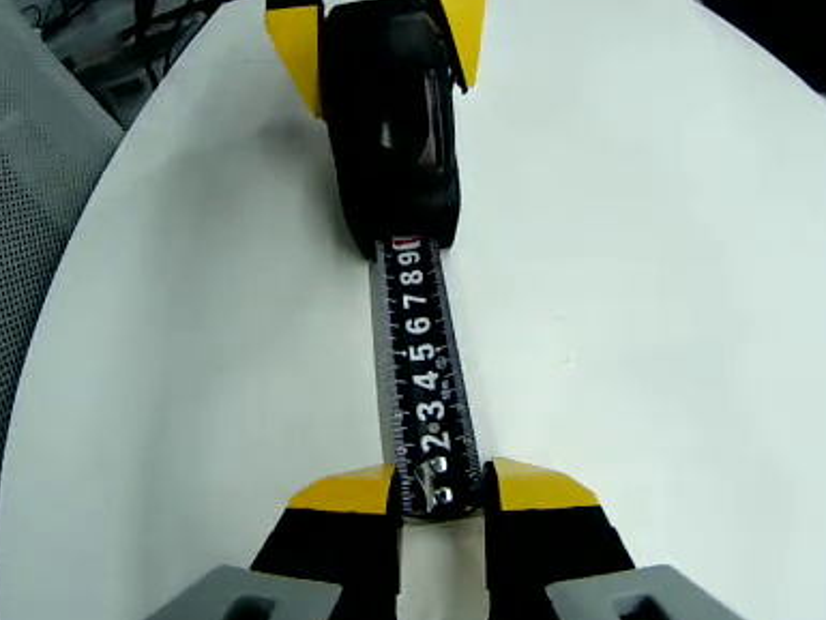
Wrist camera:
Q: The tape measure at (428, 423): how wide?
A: 0.024 metres.
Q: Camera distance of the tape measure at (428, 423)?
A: 0.126 metres.
